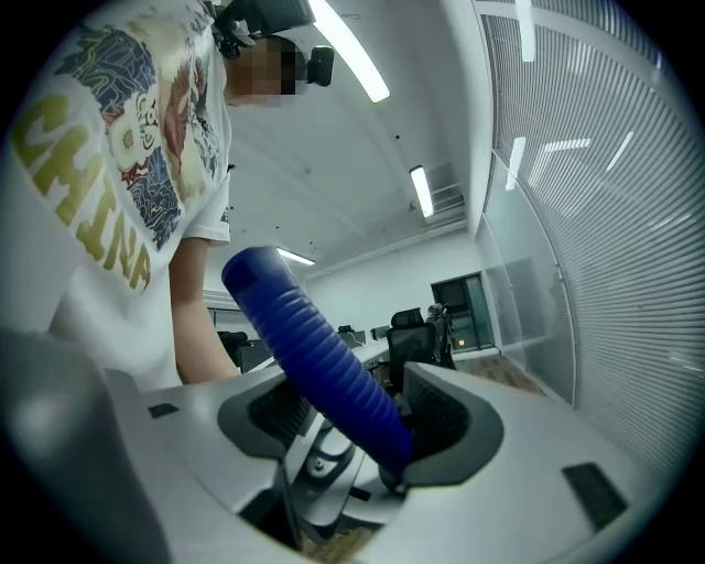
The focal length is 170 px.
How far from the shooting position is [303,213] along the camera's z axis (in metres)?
3.347

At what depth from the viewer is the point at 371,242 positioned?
4633 mm

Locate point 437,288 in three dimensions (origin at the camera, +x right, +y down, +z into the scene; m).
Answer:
(1.981, 0.157, 3.816)

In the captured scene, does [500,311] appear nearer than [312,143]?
No

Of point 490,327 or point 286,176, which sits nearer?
point 286,176

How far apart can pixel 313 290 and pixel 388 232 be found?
119.75 inches

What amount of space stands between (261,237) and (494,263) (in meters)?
5.062

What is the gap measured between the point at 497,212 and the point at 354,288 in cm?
374.9

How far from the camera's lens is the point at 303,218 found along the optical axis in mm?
3479

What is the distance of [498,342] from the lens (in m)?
2.702

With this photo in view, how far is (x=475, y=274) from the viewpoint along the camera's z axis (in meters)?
3.379

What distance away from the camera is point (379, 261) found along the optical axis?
447.8 centimetres

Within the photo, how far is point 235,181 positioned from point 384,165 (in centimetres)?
267.2

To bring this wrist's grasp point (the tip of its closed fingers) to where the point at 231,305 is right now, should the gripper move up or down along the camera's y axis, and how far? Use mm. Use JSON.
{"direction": "down", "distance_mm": 614}

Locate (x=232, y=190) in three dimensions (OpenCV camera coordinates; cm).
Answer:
(-230.2, -170.7, 243.7)

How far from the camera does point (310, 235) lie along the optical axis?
4039 mm

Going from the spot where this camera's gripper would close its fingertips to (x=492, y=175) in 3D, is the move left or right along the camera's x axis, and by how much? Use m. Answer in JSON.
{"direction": "right", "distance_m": 1.595}

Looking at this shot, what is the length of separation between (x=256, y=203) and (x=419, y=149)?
318.4 cm

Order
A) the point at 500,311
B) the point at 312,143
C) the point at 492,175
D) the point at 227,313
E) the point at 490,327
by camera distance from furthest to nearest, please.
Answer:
the point at 227,313
the point at 490,327
the point at 500,311
the point at 312,143
the point at 492,175

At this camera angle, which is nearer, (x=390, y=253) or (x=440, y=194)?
(x=440, y=194)

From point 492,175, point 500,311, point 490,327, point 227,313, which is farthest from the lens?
point 227,313

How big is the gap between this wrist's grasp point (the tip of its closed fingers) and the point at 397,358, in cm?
160.2

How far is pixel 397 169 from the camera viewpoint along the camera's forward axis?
2598mm

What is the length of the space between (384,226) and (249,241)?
11.656 ft

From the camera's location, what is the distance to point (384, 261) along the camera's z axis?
4.401 m

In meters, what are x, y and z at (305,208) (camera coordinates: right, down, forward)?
(-1.067, -1.527, 3.229)

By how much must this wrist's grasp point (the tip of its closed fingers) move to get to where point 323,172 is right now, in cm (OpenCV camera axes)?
(-57.0, -194.3, 243.4)
